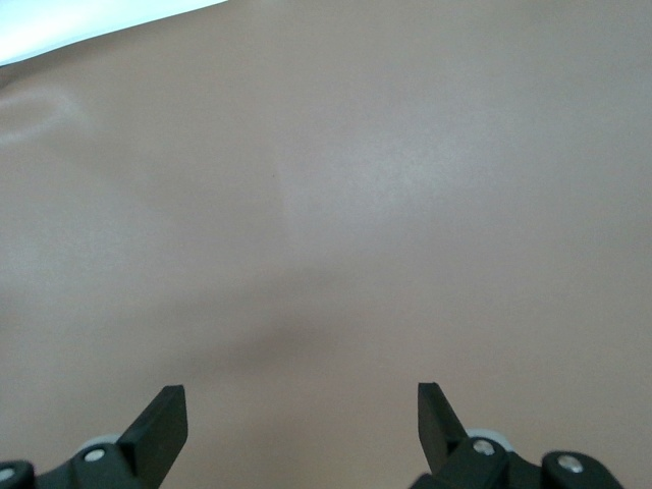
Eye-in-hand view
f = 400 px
the spot at (436, 439) or the spot at (224, 44) nearer to camera
Reply in plain English. -> Between the spot at (436, 439) and the spot at (224, 44), the one more in the foreground is the spot at (436, 439).
How far away does the spot at (212, 406) sit from the point where this was shot? Reply in plain English. -> The range from the camera to the spot at (212, 406) is 66.2 centimetres.
If you stretched a string from the spot at (636, 450) straight to the spot at (212, 406), how long would it be? Reply in plain English. -> distance from the spot at (636, 450) to the spot at (212, 406) is roughly 70.2 centimetres
camera to the spot at (598, 433) distance pls
Reply in plain English. -> The spot at (598, 433) lies at roughly 64.1 centimetres from the camera.
Can you measure the spot at (552, 148) to the spot at (436, 439)? Reply in plain English. -> In the real scene, the spot at (552, 148) and the spot at (436, 439) are separated by 61.3 centimetres, point to point.
How far from the camera would you say the spot at (552, 148) is? Reply in plain English. -> From the lens, the spot at (552, 148) is about 60.5 centimetres away.
